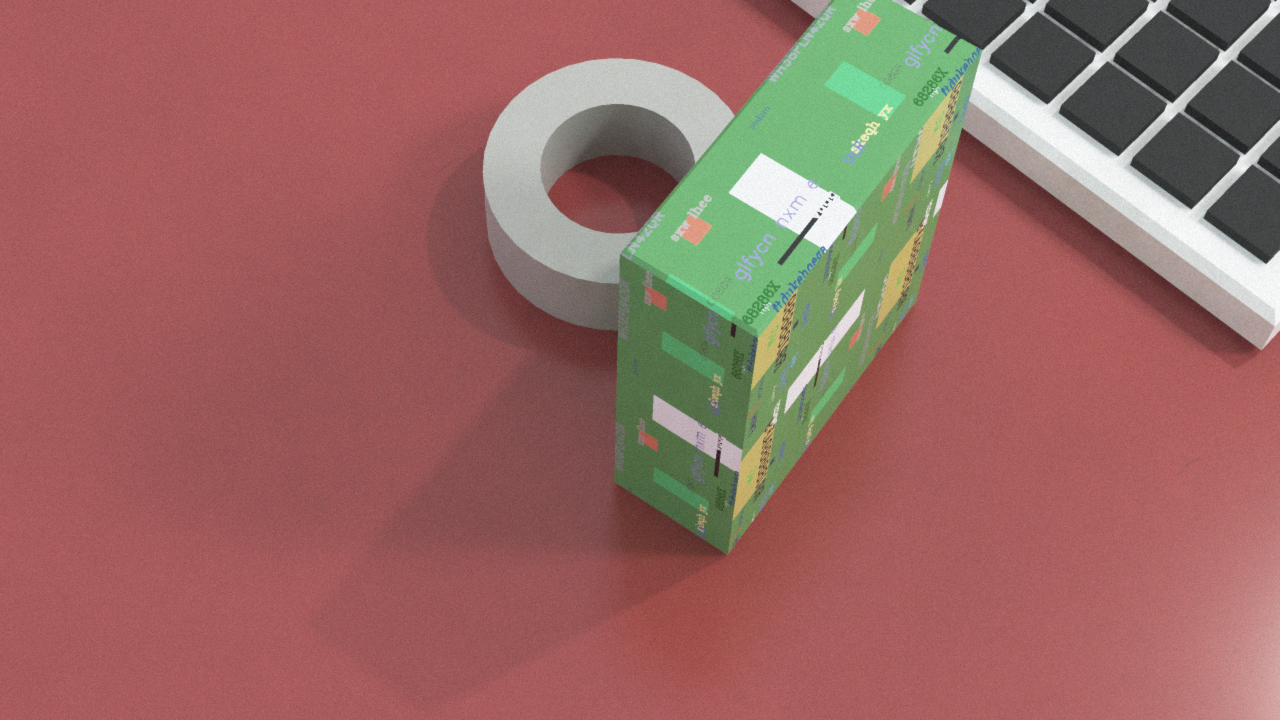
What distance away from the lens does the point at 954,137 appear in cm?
39.5

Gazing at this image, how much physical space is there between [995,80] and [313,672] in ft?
0.623

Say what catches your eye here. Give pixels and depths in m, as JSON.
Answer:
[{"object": "box", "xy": [784, 262], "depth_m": 0.353}]

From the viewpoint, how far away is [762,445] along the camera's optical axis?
0.395 m

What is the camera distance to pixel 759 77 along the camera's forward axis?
479 mm

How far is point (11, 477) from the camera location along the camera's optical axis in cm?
42.9

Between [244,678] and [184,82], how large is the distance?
140 millimetres

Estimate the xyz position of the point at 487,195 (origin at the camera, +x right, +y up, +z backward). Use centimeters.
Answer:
(-3.1, 3.4, -44.0)

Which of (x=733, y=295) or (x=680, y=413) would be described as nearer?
(x=733, y=295)

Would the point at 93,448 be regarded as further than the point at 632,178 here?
No

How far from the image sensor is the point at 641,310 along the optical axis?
36.5cm

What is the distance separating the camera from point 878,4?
0.379 metres

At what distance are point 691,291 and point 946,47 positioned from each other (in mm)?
67

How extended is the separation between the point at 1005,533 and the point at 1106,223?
0.243 feet

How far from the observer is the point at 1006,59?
0.462 meters

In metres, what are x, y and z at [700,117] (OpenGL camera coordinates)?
(0.013, 0.051, -0.451)

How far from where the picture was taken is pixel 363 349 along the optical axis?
44.4 centimetres
